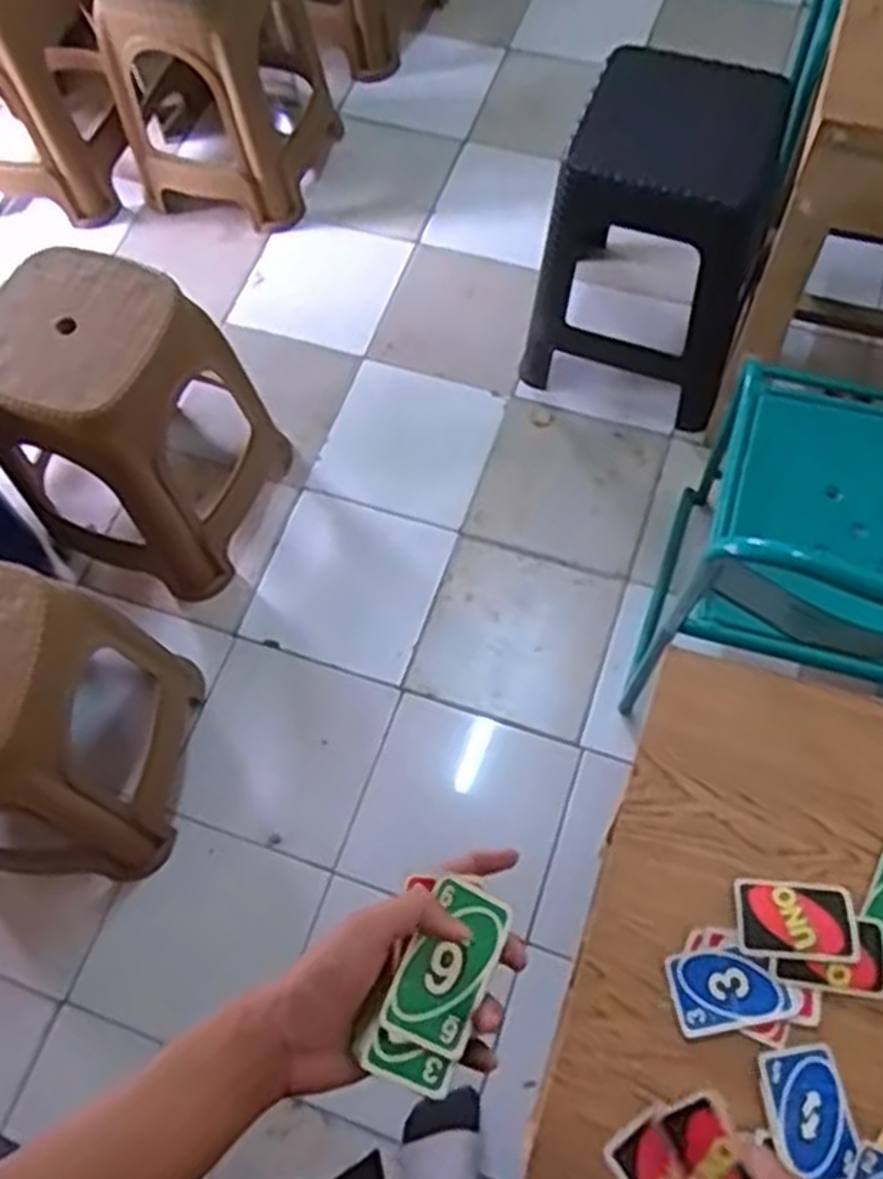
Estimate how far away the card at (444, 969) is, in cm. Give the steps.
Edge pixels: (476, 882), (415, 1045)
Actual size ~ 9.5 cm
Size in pixels = sqrt((476 - 415)**2 + (1045 - 882)**2) = 174 px
Focal length ~ 940 px
Depth = focal length * actual size / size in pixels = 940 * 9.5 / 174 = 51.3 cm
